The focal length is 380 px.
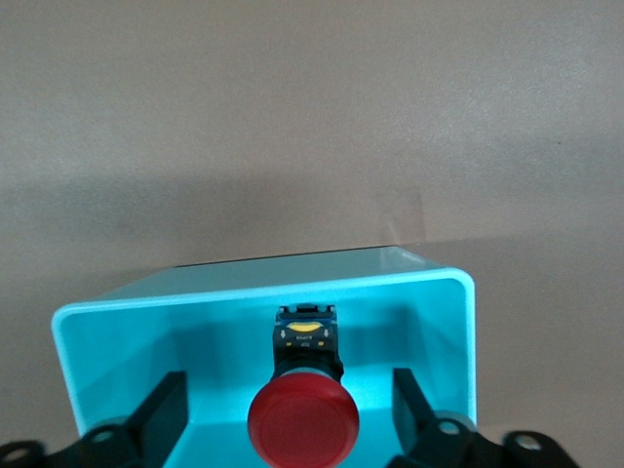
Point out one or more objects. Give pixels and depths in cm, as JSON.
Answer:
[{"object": "cyan bin", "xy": [457, 322], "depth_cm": 13.6}]

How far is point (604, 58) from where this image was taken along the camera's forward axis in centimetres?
17.8

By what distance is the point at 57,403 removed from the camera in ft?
0.691

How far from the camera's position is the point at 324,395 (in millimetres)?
122

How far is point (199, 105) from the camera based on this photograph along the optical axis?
181 mm

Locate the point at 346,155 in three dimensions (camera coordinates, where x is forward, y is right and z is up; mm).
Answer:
(186, 15, 41)

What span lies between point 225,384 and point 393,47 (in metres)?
0.194

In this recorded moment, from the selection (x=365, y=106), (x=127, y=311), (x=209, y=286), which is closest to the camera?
(x=209, y=286)

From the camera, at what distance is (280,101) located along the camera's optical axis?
0.593 feet

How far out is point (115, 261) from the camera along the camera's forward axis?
7.68 inches

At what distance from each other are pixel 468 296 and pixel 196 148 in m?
0.139

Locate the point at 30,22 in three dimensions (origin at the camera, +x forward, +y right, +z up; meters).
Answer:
(0.173, -0.131, 0.099)

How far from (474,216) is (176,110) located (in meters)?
0.157

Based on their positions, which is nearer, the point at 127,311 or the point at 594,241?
the point at 127,311

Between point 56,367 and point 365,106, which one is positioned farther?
point 56,367

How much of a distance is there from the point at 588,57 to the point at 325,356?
0.606 feet

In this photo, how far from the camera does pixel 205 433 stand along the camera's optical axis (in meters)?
0.204

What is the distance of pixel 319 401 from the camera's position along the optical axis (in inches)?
4.80
